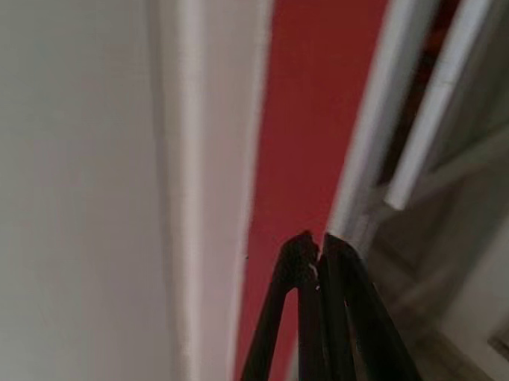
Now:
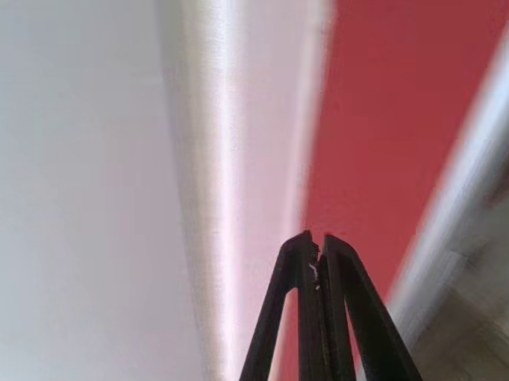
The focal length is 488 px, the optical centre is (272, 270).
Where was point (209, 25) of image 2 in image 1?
[181, 41]
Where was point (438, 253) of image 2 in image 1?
[352, 215]
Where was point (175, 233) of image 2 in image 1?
[150, 206]
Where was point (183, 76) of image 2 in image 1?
[161, 78]
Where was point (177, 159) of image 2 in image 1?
[154, 143]
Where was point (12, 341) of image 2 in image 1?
[14, 286]
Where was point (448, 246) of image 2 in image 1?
[358, 210]
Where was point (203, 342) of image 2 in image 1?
[170, 313]
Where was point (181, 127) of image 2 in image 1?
[158, 118]
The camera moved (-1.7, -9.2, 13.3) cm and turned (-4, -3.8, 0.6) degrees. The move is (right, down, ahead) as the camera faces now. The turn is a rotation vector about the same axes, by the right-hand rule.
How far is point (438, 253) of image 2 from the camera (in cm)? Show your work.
Match in image 1: (352, 215)
Lens distortion: small
With the camera's turn undone = (352, 215) rotated by (4, 3.8, -0.6) degrees = (386, 178)
Parallax in y = 178 − 253 = -75 px
Pixels from centre = 178 − 270 = -92 px
Depth = (focal length × move down − pixels from centre × move ahead) ÷ parallax = (488 × (-9.2) − (-92) × 13.3) ÷ (-75) = (-4489.6 − (-1223.6)) ÷ (-75) = -3266 ÷ (-75) = 43.5 cm
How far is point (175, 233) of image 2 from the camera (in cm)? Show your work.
Match in image 1: (150, 206)
Lens distortion: small
With the camera's turn undone = (150, 206) rotated by (4, 3.8, -0.6) degrees = (182, 173)
Parallax in y = 173 − 233 = -60 px
Pixels from centre = 173 − 270 = -97 px
Depth = (focal length × move down − pixels from centre × move ahead) ÷ parallax = (488 × (-9.2) − (-97) × 13.3) ÷ (-60) = (-4489.6 − (-1290.1)) ÷ (-60) = -3199.5 ÷ (-60) = 53.3 cm
